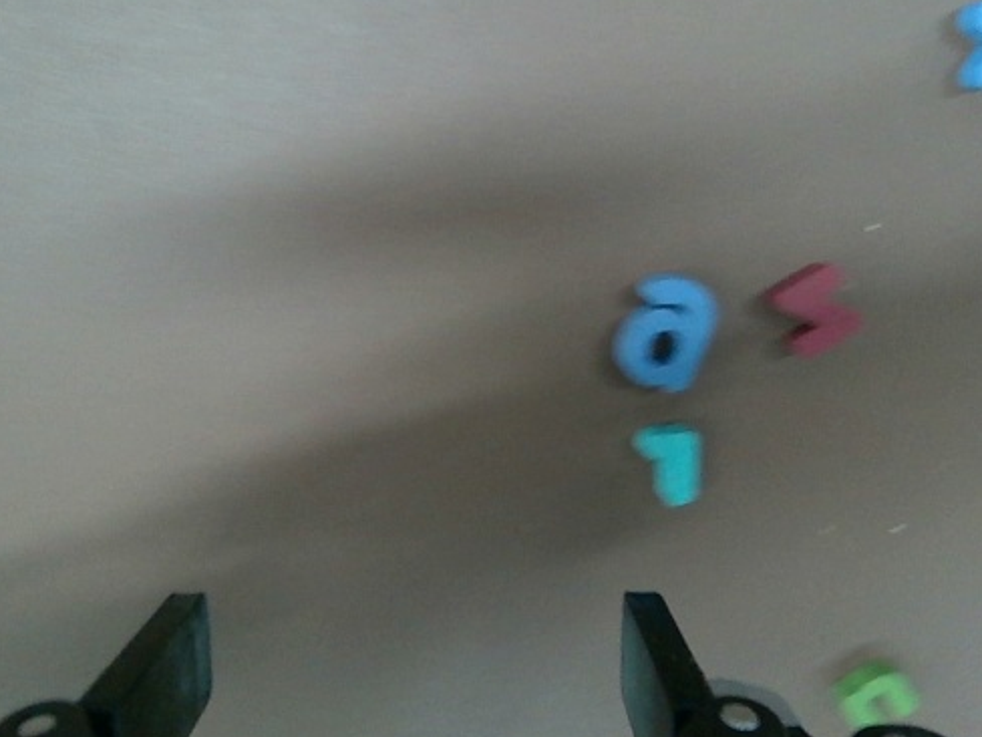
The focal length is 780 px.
Is the gripper going to be short of the red letter at (x=815, y=307) even after moving 200 mm in the direction it points? Return a boolean. False
Looking at this frame, how far are the fingertips from the blue rounded letter at (x=669, y=333)? ~117 mm.
vertical distance from gripper axis to the red letter at (x=815, y=307) (end-effector frame)? Up by 60 mm.
What left-right shift would put the TCP in line with the red letter at (x=815, y=307)? Right by 117 mm.
